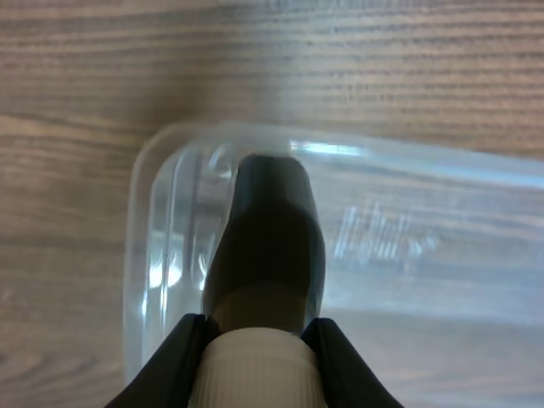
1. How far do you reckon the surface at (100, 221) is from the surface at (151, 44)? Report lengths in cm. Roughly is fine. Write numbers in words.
ten centimetres
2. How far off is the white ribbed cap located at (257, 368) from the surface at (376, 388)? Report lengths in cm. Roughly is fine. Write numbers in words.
two centimetres
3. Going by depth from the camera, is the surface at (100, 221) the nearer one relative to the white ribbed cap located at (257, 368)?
nope
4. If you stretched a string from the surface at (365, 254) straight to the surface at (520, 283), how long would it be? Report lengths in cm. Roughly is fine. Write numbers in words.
eleven centimetres
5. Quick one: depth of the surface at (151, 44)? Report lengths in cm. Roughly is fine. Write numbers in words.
eighteen centimetres
